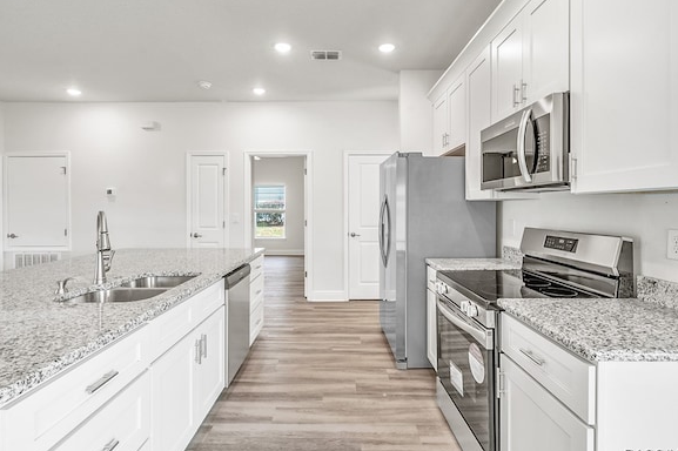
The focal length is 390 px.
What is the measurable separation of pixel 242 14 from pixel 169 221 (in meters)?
3.40

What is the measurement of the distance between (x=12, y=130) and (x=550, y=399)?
6993mm

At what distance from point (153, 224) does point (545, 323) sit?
534 centimetres

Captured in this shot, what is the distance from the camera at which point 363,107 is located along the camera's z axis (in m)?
5.37

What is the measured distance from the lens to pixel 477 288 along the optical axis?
193 centimetres

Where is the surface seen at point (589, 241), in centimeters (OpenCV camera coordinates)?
(120, 8, 188)

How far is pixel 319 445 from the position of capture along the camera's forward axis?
2093mm

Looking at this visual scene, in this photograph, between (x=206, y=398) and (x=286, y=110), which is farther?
(x=286, y=110)

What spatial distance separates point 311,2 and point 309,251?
3.32 metres

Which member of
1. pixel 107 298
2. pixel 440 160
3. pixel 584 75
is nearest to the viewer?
pixel 584 75

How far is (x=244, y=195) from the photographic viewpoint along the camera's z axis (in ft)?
17.8

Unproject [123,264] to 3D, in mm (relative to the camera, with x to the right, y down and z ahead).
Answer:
(-1470, 268, 2636)

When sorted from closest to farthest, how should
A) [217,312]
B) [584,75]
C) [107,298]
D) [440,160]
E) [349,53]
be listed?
1. [584,75]
2. [107,298]
3. [217,312]
4. [440,160]
5. [349,53]

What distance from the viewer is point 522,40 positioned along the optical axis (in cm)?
202

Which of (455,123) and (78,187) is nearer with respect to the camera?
(455,123)

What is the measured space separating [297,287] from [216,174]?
7.23 feet

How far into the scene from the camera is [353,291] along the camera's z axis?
5.40 m

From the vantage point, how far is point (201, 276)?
222 cm

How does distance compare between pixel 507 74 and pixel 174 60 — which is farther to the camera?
pixel 174 60

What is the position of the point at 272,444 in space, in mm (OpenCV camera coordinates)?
(-360, 1176, 2099)

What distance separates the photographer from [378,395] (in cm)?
264

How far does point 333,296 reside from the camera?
539 cm

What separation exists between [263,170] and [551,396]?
1011 cm
